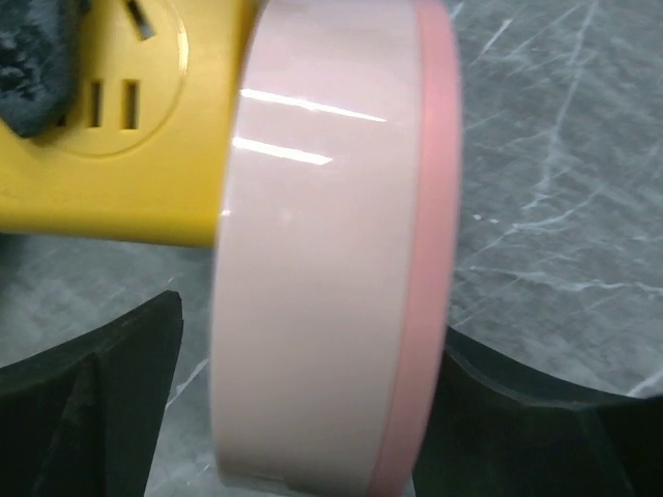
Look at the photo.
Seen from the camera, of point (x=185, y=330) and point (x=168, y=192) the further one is point (x=185, y=330).
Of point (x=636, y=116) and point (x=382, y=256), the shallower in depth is point (x=382, y=256).
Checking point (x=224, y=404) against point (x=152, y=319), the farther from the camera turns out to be point (x=152, y=319).
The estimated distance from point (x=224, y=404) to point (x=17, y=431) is 0.030 m.
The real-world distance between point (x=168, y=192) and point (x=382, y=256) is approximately 0.037 m.
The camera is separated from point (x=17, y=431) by 0.062 m.
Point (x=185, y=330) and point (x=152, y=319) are 0.131 m apart.
